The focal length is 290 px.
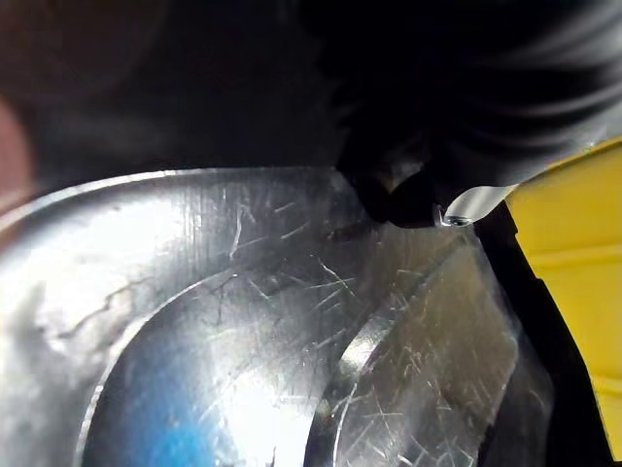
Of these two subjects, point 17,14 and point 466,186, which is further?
point 466,186

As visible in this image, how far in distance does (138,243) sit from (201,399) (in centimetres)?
4.2

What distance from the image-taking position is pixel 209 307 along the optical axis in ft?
0.25

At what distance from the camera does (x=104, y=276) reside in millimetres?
69

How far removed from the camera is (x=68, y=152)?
2.84 inches

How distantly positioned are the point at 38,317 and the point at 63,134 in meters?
0.04

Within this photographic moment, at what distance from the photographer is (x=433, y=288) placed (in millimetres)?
125

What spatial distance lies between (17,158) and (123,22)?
33 mm

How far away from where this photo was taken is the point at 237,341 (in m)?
0.08

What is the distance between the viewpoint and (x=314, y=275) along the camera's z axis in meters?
0.09

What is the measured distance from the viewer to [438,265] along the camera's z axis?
0.419 feet

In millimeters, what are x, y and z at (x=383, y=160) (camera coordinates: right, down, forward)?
(22, -28, 97)

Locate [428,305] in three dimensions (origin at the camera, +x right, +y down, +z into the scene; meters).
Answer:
(0.046, 0.026, 0.122)

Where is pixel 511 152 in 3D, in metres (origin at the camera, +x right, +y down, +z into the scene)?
(0.041, -0.019, 0.063)

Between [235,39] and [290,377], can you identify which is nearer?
[235,39]

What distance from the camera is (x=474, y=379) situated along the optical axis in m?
0.14

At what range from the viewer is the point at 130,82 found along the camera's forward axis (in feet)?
0.20

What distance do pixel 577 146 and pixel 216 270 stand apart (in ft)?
0.28

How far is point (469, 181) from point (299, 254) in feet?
0.17

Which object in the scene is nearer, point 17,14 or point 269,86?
point 17,14

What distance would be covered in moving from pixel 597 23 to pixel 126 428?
0.377 feet
